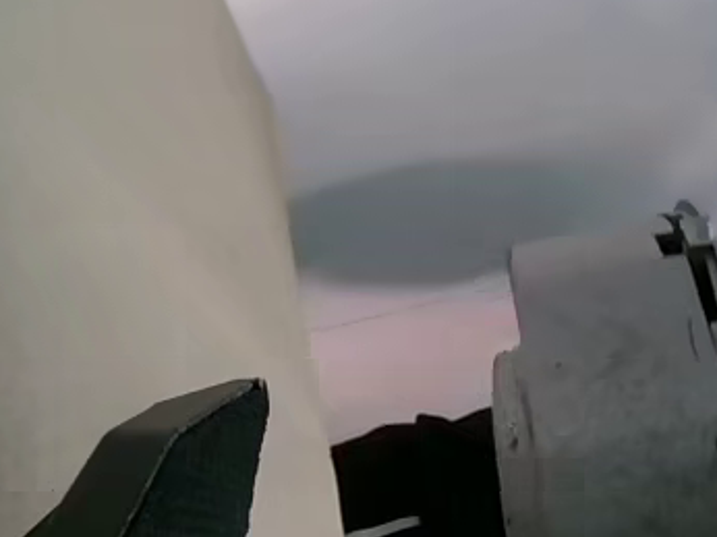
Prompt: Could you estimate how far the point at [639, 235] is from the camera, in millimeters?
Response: Looks like 116 mm.

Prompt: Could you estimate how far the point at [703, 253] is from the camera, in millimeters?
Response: Looks like 109 mm.

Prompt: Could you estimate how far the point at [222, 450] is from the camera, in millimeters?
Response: Looks like 90 mm.

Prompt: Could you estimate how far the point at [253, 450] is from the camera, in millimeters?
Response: Looks like 103 mm.

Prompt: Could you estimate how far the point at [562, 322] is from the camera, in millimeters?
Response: Looks like 108 mm.

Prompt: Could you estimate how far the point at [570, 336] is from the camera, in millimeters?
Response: Looks like 106 mm.

